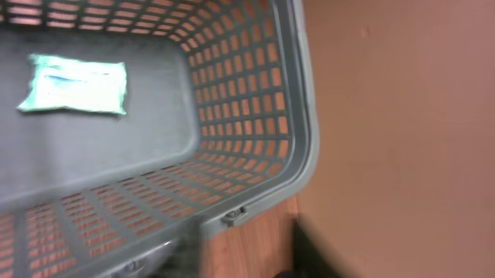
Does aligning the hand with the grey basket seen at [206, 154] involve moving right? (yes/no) no
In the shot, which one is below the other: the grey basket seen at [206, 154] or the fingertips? the fingertips
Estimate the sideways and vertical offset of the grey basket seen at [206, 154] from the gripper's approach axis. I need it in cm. left 7.5 cm and down 15.3 cm
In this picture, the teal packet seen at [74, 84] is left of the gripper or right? left
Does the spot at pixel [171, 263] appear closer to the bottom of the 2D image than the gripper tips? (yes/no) yes
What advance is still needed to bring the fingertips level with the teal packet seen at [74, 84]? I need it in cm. 28.8 cm
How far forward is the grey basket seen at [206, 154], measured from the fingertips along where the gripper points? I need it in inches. 12.9 in
